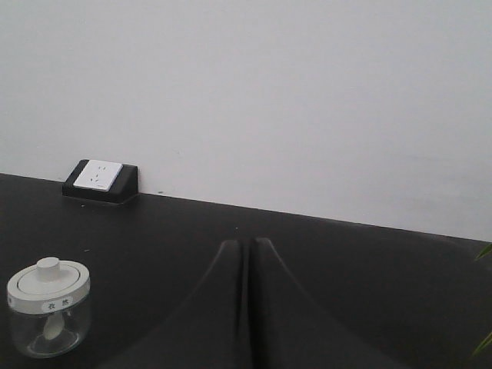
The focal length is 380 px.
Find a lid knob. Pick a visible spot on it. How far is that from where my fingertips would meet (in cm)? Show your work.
Where the fingertips would meet: at (249, 265), depth ≈ 12.0 cm
Lid knob: at (48, 265), depth ≈ 40.5 cm
Ahead = object depth − fingertip depth = 40.5 − 12.0 = 28.5 cm
Right of the fingertips ≈ -21.5 cm
Down from the fingertips ≈ 7.1 cm
Distance = √(ahead² + right² + down²) = √(28.5² + (-21.5)² + 7.1²) = 36.4 cm
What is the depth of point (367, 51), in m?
0.763
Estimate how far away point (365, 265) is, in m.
0.676
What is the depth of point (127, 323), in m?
0.475
